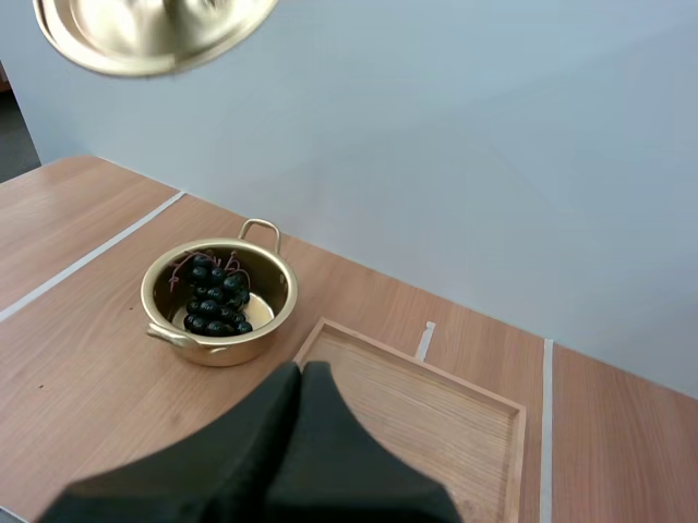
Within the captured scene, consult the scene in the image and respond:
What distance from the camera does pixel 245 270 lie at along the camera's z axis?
0.520 m

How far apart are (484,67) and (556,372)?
0.389 meters

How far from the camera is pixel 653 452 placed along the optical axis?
0.486 metres

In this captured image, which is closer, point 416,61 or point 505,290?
point 416,61

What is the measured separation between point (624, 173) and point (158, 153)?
2.111ft

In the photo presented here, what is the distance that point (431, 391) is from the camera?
0.485 m

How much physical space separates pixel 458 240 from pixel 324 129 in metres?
0.225

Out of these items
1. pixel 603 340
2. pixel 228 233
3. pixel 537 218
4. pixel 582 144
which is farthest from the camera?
pixel 228 233

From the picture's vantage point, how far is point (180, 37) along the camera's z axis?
259mm

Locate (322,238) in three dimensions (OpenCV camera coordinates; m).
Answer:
(-0.045, -0.042, 0.645)

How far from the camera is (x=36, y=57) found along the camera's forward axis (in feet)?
2.136

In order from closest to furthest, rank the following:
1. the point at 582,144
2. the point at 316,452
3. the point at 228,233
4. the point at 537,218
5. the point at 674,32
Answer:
the point at 316,452 < the point at 674,32 < the point at 582,144 < the point at 537,218 < the point at 228,233

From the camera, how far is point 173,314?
47.4cm

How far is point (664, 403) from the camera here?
0.544m

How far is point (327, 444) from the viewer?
7.0 centimetres

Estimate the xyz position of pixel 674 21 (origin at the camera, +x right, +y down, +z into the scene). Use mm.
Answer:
(271, -206, 353)

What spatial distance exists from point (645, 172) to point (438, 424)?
33.8 cm

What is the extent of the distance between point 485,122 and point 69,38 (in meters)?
0.379

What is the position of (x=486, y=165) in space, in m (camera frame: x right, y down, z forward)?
(0.156, -0.116, 0.486)

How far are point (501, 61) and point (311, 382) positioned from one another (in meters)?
0.422

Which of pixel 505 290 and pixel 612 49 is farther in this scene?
pixel 505 290

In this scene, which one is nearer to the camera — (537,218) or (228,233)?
(537,218)

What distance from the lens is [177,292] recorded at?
482 mm
